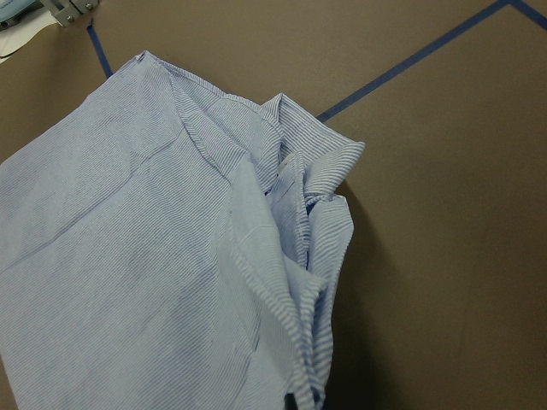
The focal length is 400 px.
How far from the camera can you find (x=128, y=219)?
0.405 metres

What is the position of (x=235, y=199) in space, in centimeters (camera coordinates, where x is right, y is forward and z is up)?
(-3.1, 31.1, 0.3)

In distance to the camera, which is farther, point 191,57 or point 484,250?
point 191,57

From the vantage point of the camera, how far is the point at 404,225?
1.076 ft

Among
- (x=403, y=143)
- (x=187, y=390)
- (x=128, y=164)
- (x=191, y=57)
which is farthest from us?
(x=191, y=57)

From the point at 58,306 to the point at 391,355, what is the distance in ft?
1.035

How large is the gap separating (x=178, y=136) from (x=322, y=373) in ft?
1.012

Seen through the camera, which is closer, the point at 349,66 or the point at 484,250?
the point at 484,250

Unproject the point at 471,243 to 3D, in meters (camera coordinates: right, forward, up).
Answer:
(0.153, 0.308, -0.031)

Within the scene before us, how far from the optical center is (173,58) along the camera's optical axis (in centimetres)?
48.7

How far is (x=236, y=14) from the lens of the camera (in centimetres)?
48.4

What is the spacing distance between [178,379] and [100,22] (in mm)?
491

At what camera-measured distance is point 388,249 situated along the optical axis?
32.5cm

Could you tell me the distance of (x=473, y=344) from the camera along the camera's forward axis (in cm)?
28.2

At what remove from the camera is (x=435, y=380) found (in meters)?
0.281

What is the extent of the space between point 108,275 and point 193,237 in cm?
9.4

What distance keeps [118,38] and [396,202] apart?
43.2cm

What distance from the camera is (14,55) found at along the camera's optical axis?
58.9 centimetres

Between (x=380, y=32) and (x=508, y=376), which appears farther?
(x=380, y=32)

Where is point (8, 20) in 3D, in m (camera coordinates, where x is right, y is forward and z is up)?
(-0.543, 0.802, 0.376)

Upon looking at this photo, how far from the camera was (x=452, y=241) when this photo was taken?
31.3cm

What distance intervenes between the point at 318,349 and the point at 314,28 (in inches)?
14.10

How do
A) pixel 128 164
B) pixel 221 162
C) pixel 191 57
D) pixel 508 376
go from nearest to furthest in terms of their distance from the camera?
pixel 508 376, pixel 221 162, pixel 128 164, pixel 191 57
